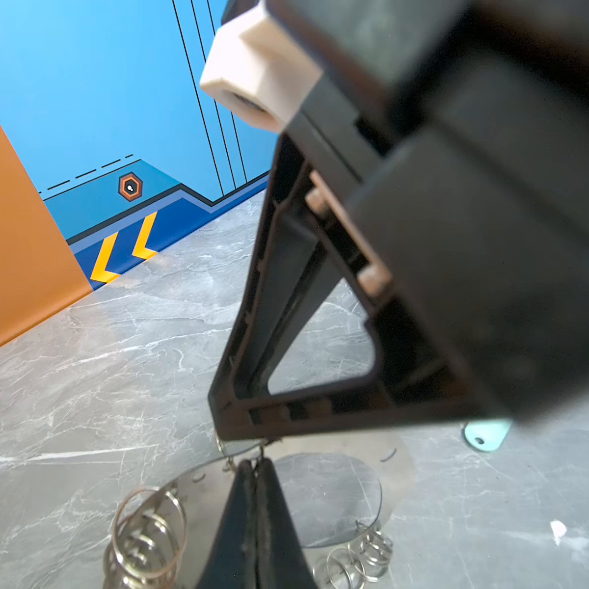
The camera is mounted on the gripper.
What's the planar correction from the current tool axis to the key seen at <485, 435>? 171mm to the right and 117mm down
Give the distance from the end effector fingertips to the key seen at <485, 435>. 236mm
